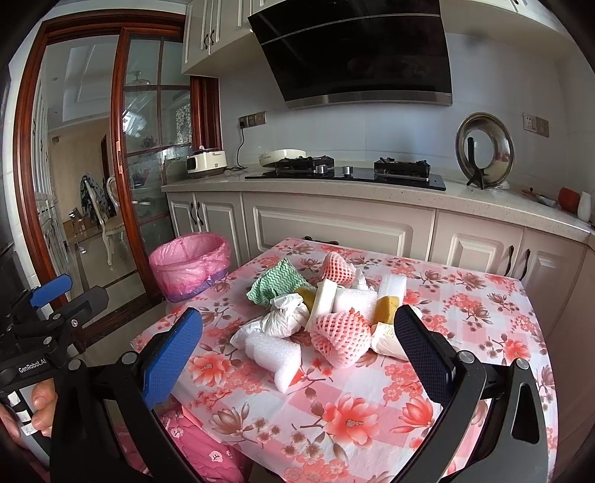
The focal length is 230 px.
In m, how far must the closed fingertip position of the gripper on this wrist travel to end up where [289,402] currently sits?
0.229

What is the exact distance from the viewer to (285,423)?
0.770ft

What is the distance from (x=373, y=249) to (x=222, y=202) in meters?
0.713

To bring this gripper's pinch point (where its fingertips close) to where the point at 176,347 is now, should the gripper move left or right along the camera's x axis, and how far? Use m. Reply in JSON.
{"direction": "left", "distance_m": 0.056}

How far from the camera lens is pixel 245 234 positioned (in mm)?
1017

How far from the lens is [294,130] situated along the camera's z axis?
1306 mm

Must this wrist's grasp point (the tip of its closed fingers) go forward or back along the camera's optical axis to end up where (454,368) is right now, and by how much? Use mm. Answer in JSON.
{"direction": "back", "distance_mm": 68}

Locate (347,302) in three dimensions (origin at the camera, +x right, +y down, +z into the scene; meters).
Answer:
(0.080, 0.096, 0.372)

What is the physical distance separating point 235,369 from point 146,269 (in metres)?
1.475

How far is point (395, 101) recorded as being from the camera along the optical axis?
87.7cm

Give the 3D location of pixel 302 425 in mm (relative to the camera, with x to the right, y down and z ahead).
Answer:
(4, 234, 231)

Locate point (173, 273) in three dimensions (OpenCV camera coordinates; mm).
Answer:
(-317, 69, 509)

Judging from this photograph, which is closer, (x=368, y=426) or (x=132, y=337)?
(x=368, y=426)

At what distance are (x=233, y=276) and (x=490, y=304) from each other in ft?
2.168

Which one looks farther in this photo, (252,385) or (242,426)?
(252,385)

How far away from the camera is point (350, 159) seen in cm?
119.7

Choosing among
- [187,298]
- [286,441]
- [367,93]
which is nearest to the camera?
[286,441]

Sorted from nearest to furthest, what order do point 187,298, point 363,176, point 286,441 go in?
1. point 286,441
2. point 187,298
3. point 363,176

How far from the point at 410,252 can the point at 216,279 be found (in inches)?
22.34

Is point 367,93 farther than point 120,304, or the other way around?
point 120,304

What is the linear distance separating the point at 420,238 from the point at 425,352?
2.017 ft

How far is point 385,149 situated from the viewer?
3.508 feet

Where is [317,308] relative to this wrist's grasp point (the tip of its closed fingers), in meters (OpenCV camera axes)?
(0.028, 0.067, 0.241)

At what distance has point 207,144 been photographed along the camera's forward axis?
1642 mm

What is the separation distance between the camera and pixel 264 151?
1.482 metres

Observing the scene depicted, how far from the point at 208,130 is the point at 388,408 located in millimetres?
1994

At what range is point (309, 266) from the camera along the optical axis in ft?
2.060
